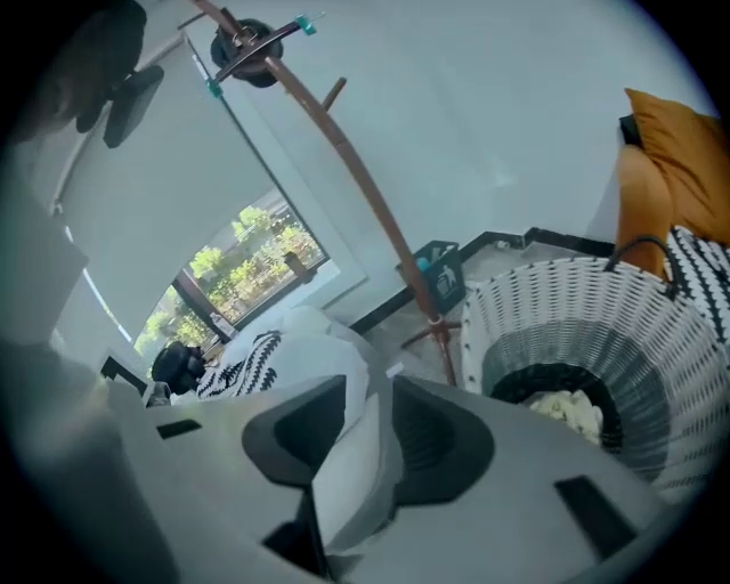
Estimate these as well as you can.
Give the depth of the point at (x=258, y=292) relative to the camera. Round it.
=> approx. 103 centimetres
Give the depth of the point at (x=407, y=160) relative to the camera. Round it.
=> approx. 70 centimetres
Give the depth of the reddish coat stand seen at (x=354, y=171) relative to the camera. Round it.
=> approx. 29 centimetres
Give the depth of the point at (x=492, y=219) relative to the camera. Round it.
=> approx. 88 centimetres
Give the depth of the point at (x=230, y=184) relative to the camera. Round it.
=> approx. 67 centimetres
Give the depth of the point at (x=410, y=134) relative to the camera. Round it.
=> approx. 64 centimetres
